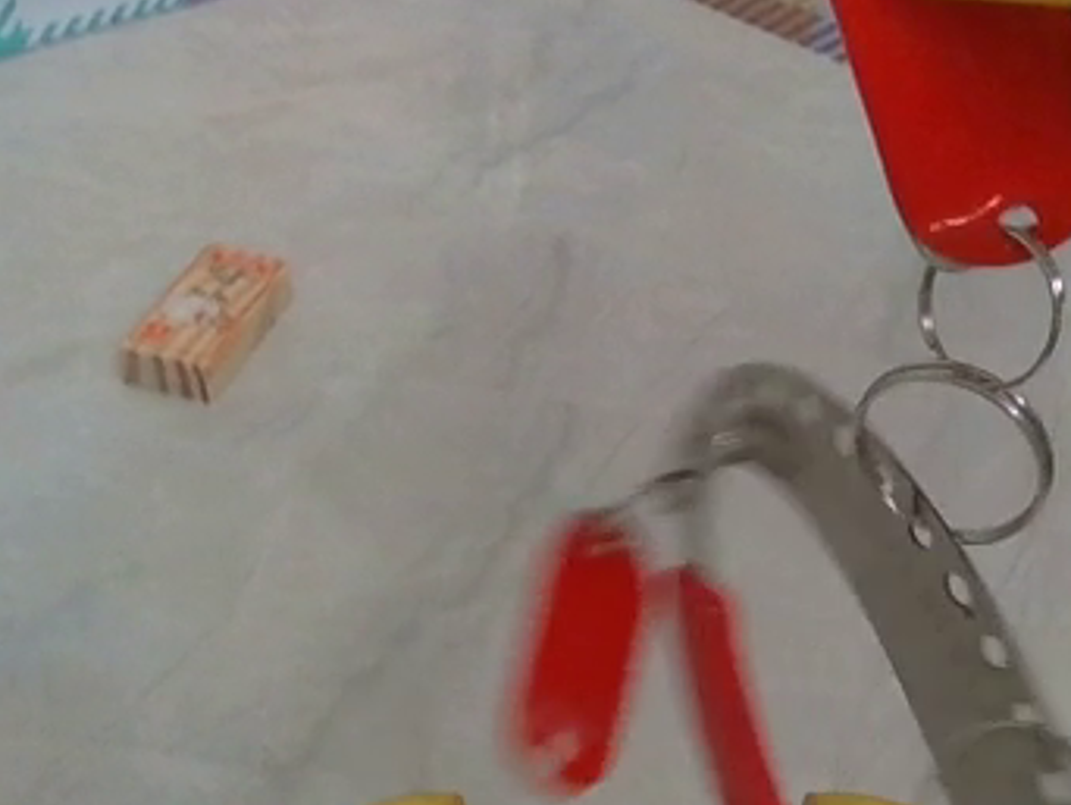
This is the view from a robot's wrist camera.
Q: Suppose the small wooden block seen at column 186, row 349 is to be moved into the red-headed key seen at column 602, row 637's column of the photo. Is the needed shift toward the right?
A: Yes.
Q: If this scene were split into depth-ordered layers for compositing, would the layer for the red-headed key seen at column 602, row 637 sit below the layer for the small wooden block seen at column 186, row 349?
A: No.
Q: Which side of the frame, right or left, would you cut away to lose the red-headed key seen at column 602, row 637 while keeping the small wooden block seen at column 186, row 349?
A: Right.
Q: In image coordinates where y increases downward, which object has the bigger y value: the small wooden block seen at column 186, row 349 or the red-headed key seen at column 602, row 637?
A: The red-headed key.
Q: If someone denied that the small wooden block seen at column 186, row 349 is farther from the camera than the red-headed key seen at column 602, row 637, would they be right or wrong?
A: Wrong.
